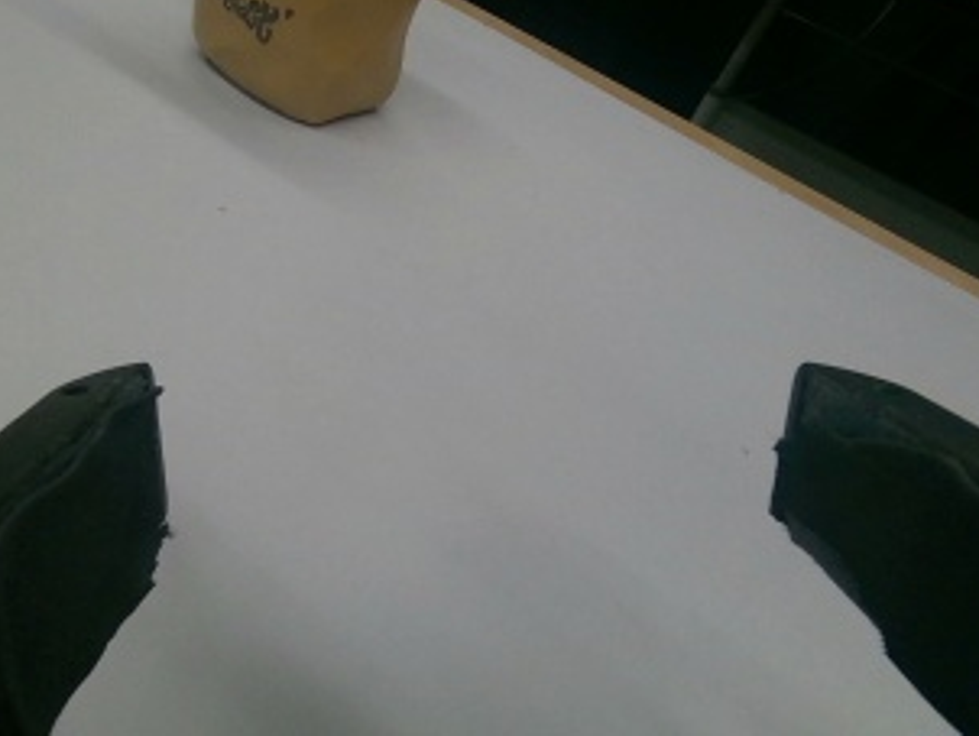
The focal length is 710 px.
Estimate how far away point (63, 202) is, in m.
0.199
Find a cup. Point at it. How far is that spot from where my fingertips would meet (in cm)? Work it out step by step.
Where the fingertips would meet: pixel (466, 388), depth ≈ 11.2 cm
Cup: pixel (309, 34), depth ≈ 24.8 cm
Forward = object depth - fingertip depth = 24.8 - 11.2 = 13.6 cm
Right of the fingertips ≈ -4.4 cm
Down from the fingertips ≈ -11.7 cm
Straight-line distance = sqrt(forward^2 + right^2 + down^2) = sqrt(13.6^2 + (-4.4)^2 + (-11.7)^2) = 18.5 cm
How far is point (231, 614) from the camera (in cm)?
13.1
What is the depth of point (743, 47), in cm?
143.4
